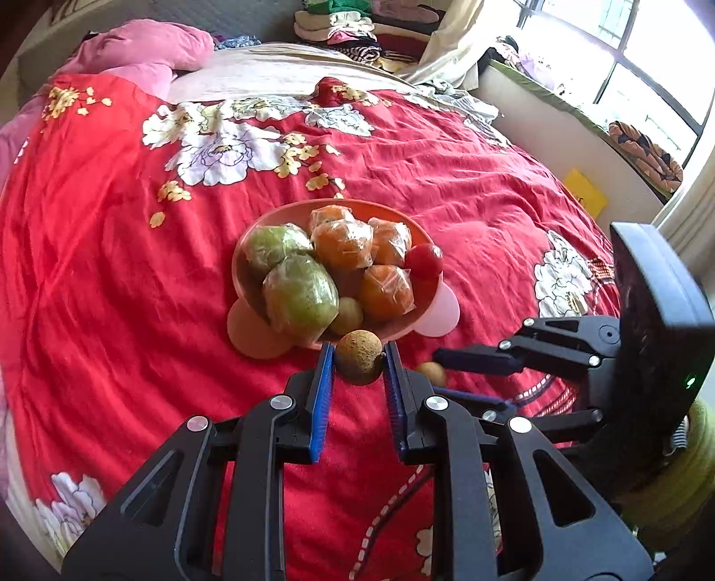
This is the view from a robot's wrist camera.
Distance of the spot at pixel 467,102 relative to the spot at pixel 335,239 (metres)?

I get 1.535m.

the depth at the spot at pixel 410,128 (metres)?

I'd say 0.398m.

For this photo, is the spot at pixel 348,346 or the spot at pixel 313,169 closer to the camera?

It's the spot at pixel 348,346.

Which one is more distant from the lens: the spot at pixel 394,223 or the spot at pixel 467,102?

The spot at pixel 467,102, by depth.

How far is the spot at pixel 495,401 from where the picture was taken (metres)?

Close to 0.123m.

